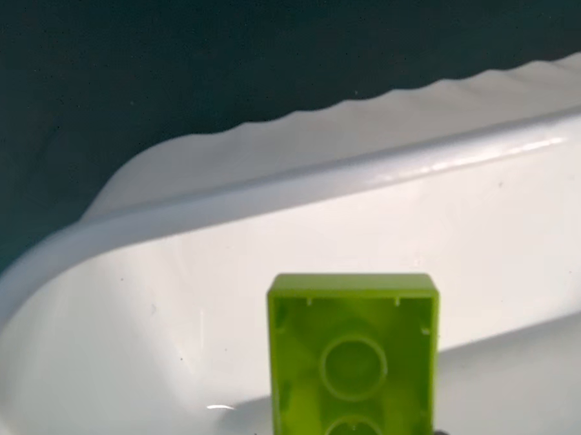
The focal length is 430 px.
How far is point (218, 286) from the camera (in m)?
0.163
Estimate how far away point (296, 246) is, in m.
0.161
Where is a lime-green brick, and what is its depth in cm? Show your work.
Location: (352, 369)
Endpoints: (274, 414), (432, 414)
Size in the image = 432 − 274 = 158 px
Real size ≈ 3.1 cm
Distance = focal length × real size ÷ size in the image = 430 × 3.1 ÷ 158 = 8.4 cm
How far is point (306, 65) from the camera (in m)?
0.132
